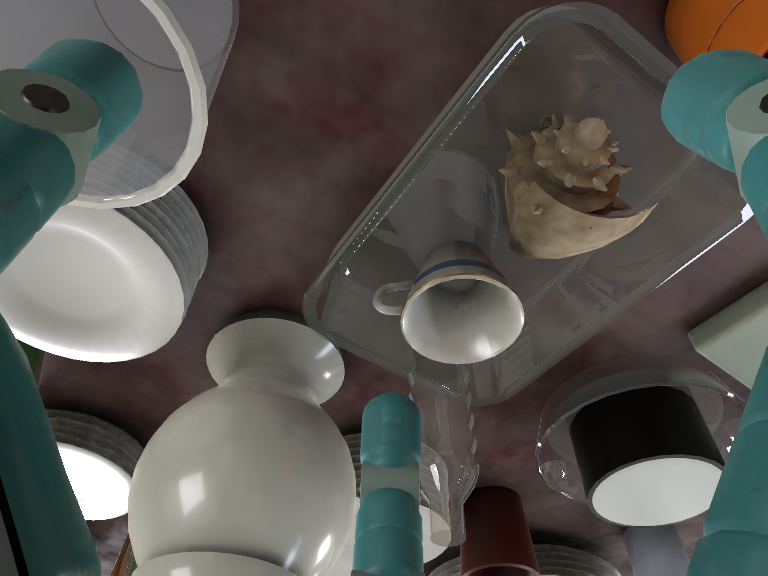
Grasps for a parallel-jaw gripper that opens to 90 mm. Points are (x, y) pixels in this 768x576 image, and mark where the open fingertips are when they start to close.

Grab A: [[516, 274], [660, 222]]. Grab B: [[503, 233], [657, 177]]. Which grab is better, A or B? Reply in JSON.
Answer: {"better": "B", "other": "slips"}

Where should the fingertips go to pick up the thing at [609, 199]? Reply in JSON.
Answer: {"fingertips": [[492, 223], [647, 164]]}

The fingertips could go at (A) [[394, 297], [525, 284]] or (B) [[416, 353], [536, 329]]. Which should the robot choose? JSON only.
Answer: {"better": "A", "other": "slips"}

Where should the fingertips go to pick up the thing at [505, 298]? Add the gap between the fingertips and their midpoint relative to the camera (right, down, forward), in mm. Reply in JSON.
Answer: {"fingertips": [[394, 293], [524, 279]], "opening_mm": 90, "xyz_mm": [52, -1, 400]}

